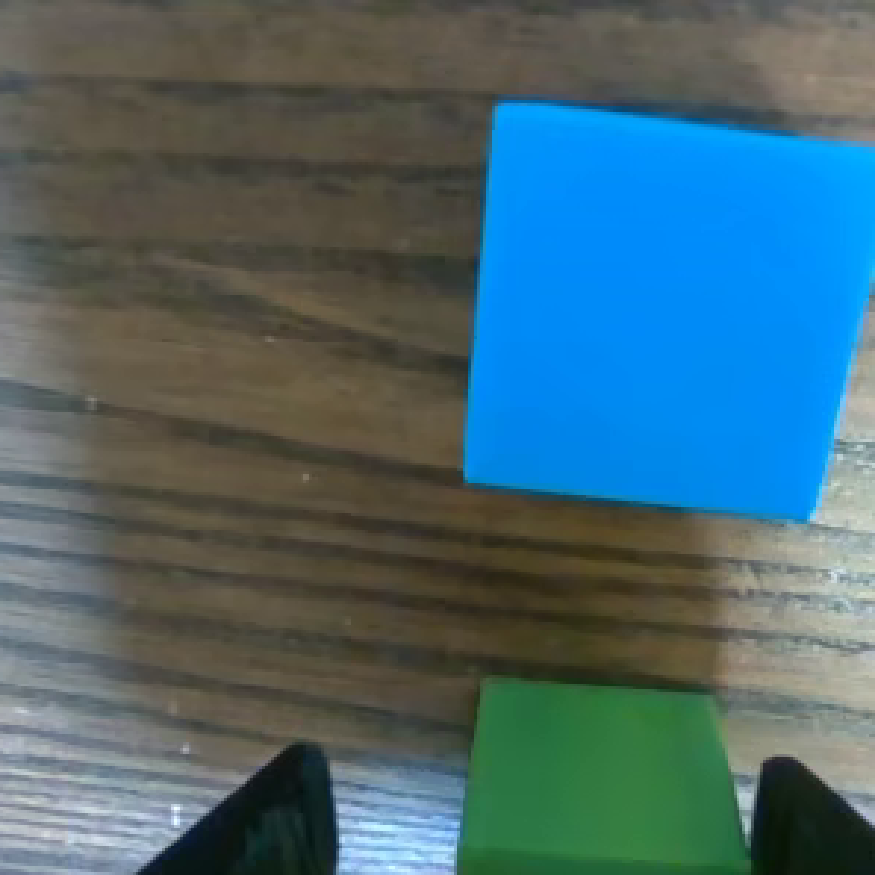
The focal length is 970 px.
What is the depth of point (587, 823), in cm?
8.7
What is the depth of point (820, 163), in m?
0.07
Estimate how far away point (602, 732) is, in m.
0.10
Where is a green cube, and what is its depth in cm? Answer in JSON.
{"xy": [602, 847], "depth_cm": 8.5}
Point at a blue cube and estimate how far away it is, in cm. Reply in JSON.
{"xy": [679, 313], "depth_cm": 6.9}
